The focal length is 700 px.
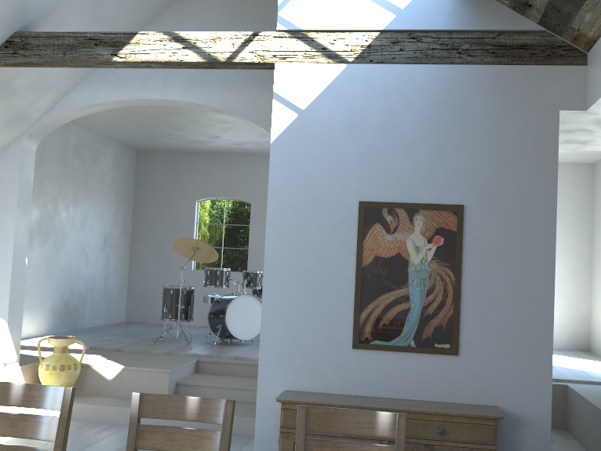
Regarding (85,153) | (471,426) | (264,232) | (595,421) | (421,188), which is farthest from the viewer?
(264,232)

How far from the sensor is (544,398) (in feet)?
15.4

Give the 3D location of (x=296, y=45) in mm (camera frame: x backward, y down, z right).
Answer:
(-5140, -1329, -26)

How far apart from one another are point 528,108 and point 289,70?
5.67ft

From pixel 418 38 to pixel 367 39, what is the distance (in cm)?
37

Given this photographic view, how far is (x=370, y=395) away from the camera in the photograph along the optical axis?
192 inches

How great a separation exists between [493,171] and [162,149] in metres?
7.92

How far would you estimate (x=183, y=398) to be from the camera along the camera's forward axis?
3107 millimetres

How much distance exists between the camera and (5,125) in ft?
21.3

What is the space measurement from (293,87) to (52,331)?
6091 millimetres

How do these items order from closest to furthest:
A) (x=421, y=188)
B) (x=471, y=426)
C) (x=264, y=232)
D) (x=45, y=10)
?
(x=471, y=426) → (x=421, y=188) → (x=45, y=10) → (x=264, y=232)

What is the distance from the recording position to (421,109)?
4.95 meters

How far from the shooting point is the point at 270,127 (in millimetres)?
6430

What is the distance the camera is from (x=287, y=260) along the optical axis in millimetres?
5032

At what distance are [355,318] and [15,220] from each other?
12.2 ft

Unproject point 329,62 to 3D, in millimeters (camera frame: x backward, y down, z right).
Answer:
(-5095, -1198, 211)

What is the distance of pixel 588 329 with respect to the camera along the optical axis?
10720 mm

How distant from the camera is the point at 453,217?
4.86 metres

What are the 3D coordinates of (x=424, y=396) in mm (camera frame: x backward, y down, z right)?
(-4810, 1185, 857)

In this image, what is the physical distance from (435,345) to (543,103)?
1846mm

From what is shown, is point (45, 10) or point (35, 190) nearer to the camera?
point (45, 10)

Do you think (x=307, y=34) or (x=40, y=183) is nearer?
(x=307, y=34)

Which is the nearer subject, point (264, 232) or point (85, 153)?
point (85, 153)
